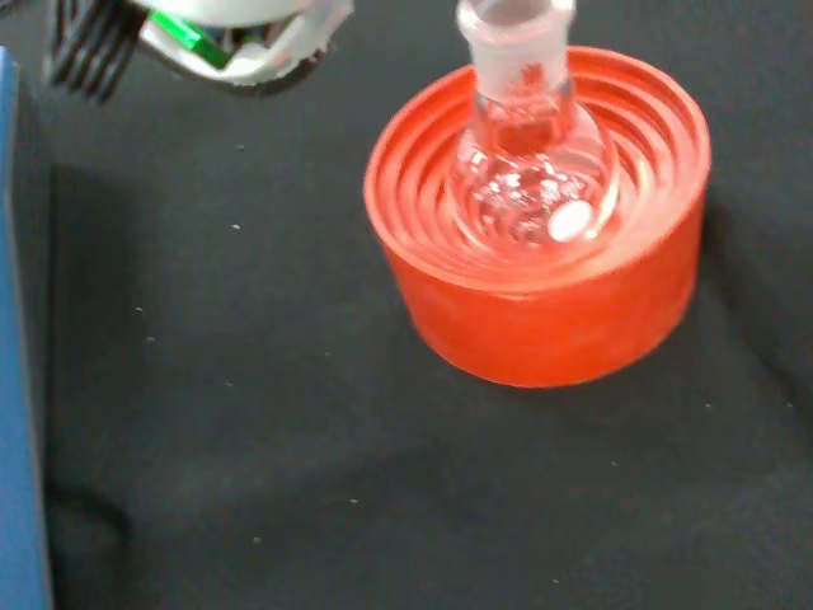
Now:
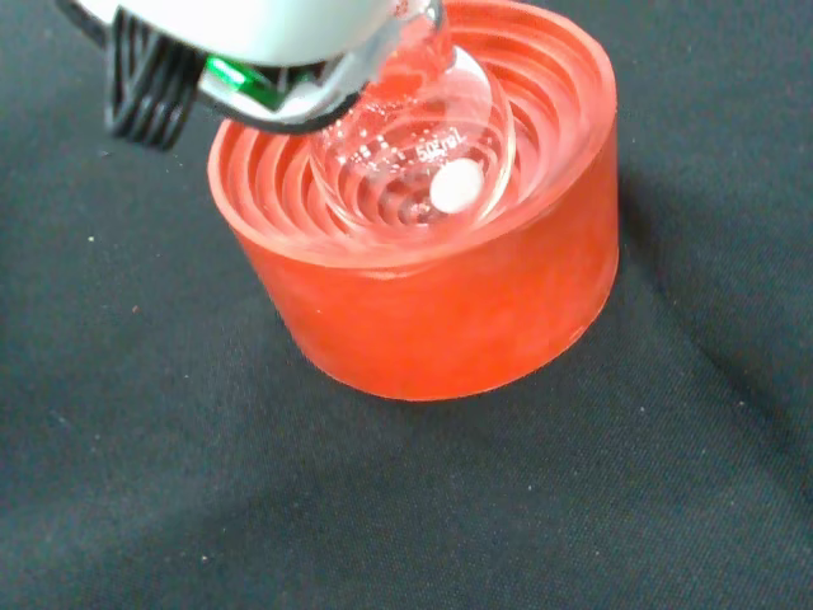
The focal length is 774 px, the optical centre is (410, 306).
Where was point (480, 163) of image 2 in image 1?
[591, 202]
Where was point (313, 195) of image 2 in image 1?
[442, 212]
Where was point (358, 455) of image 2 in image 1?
[475, 429]
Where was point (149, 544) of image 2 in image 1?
[310, 488]
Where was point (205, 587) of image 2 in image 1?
[358, 524]
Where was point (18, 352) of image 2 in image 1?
[185, 324]
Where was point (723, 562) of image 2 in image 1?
[768, 530]
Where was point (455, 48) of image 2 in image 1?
[577, 112]
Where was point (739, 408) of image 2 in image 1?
[787, 409]
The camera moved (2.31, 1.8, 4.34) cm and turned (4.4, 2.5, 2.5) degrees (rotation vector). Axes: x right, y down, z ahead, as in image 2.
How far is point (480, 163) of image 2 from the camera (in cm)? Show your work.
Match in image 1: (591, 202)
Lens distortion: small
Corrected for the turn = (591, 202) rotated by (-4.4, -2.5, -2.5) degrees = (551, 256)
Disparity in y = 256 - 163 = 93 px
Pixels from centre = 256 - 306 = -50 px
Depth = (focal length * move down - pixels from centre * move ahead) / disparity = (774 * 1.8 - (-50) * 4.34) / 93 = (1393.2 - (-217)) / 93 = 1610.2 / 93 = 17.3 cm
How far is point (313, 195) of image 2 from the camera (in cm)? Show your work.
Match in image 1: (442, 212)
Lens distortion: small
Corrected for the turn = (442, 212) rotated by (-4.4, -2.5, -2.5) degrees = (405, 271)
Disparity in x = 405 - 313 = 92 px
Pixels from centre = 405 - 410 = -5 px
Depth = (focal length * move right - pixels from centre * move ahead) / disparity = (774 * 2.31 - (-5) * 4.34) / 92 = (1787.94 - (-21.7)) / 92 = 1809.64 / 92 = 19.7 cm
